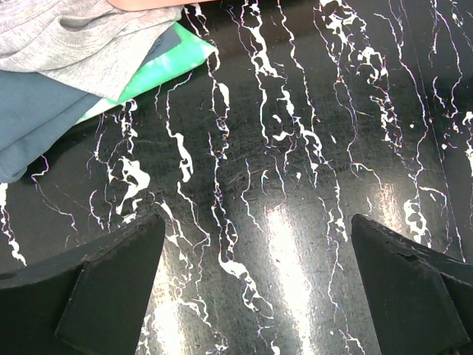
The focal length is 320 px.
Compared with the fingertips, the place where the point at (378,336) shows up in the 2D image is lower.
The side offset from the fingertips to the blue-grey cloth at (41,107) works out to 20 centimetres to the left.
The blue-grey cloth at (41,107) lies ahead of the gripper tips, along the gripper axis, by 15 centimetres.
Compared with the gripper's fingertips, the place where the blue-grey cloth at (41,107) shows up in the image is higher.
